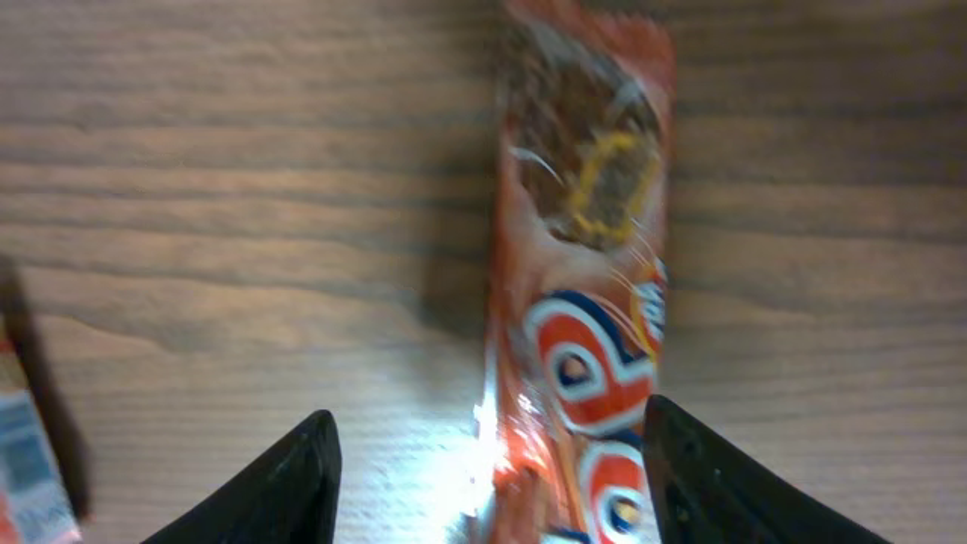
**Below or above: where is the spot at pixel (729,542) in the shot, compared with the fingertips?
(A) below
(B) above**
(A)

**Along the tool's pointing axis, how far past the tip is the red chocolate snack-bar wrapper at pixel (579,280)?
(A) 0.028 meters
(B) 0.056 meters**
(A)

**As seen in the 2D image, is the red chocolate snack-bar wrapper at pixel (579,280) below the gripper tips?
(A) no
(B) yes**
(A)

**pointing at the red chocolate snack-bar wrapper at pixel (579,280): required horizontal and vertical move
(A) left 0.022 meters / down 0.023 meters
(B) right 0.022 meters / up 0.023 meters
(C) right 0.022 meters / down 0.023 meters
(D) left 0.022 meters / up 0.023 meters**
(B)

